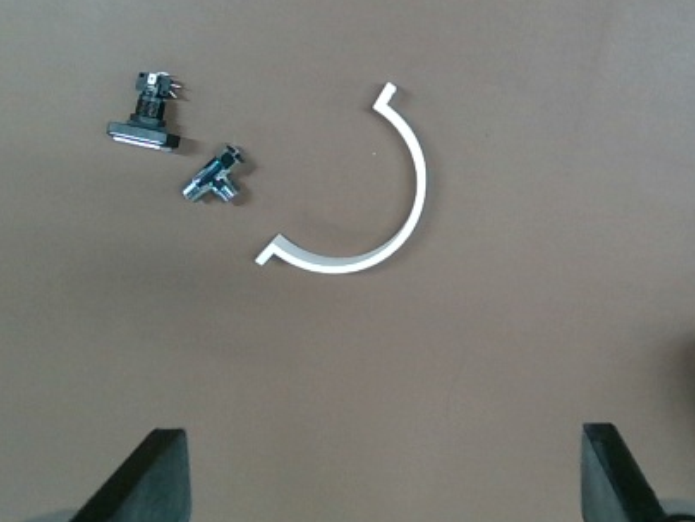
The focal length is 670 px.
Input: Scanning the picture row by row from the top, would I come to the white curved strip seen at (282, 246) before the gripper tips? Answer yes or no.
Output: Yes.
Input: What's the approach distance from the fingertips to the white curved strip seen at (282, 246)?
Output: 422 millimeters.
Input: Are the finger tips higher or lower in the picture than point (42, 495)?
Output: Higher.
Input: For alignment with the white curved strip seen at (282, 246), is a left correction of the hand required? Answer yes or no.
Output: Yes.
